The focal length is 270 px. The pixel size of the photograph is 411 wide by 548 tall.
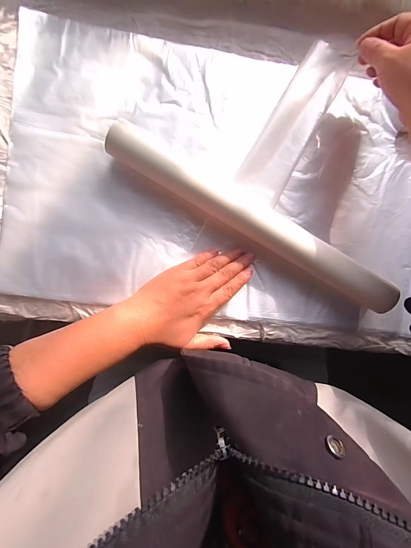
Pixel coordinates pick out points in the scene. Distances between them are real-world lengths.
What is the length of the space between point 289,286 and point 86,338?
0.231 meters

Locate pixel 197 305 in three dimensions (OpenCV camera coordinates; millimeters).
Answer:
(-8, 34, 300)

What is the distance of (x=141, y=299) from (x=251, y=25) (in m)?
0.349

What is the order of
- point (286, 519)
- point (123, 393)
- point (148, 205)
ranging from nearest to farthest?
1. point (286, 519)
2. point (123, 393)
3. point (148, 205)

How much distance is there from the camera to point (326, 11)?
13.44 inches

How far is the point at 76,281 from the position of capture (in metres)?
0.317

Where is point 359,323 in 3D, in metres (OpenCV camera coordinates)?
(0.197, 0.063, 0.344)

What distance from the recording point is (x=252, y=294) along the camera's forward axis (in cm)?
33.1

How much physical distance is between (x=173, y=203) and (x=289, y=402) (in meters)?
0.247

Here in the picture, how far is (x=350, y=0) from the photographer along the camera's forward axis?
1.063ft

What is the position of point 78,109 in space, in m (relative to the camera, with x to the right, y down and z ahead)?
(-0.142, -0.185, 0.312)

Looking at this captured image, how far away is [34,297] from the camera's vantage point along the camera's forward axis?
315mm

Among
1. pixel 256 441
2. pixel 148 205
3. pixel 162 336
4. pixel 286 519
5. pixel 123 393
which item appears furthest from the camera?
pixel 148 205

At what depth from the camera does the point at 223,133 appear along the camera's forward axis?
0.325 meters

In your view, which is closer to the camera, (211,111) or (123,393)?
(123,393)

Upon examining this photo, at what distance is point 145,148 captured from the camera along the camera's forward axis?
286 millimetres

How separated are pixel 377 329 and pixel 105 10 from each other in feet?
1.632

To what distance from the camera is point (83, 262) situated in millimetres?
314

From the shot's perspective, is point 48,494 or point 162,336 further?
point 162,336

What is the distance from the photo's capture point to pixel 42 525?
145 mm

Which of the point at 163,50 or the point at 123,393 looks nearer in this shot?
the point at 123,393

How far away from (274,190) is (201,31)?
204 mm

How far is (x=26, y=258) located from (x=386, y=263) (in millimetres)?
436
